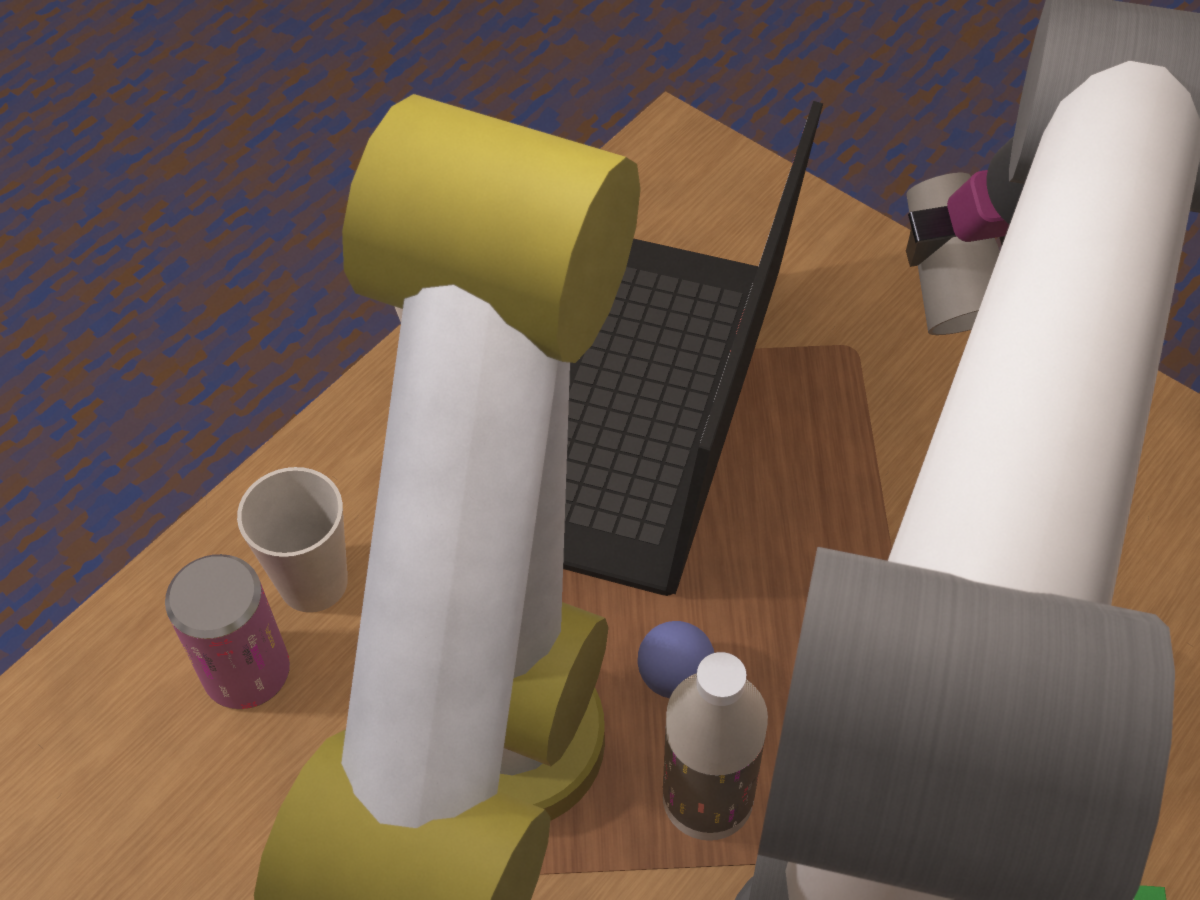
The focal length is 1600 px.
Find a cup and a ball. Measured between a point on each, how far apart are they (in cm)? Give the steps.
Cup: at (294, 525), depth ≈ 122.5 cm
Ball: at (671, 655), depth ≈ 114.4 cm
Gap in the image plane ≈ 29.8 cm
Depth gap = 122.5 − 114.4 = 8.1 cm
Straight-line distance = √(gap in the image plane² + depth gap²) = √(29.8² + 8.1²) = 30.9 cm
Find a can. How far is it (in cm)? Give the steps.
Pixel: (228, 630)
Opposite edges: (187, 652), (271, 610)
Span in pixels = √((271 − 187)² + (652 − 610)²) = 94 px
Actual span ≈ 6.4 cm
Depth = focal length × actual span ÷ span in pixels = 1600 × 6.4 ÷ 94 = 108.9 cm
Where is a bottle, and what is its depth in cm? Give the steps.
Pixel: (713, 749)
Opposite edges: (665, 740), (762, 752)
Span in pixels = √((762 − 665)² + (752 − 740)²) = 98 px
Actual span ≈ 6.2 cm
Depth = focal length × actual span ÷ span in pixels = 1600 × 6.2 ÷ 98 = 101.2 cm
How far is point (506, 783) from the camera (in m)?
1.11
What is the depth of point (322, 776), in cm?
76.4
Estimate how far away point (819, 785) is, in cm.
50.7
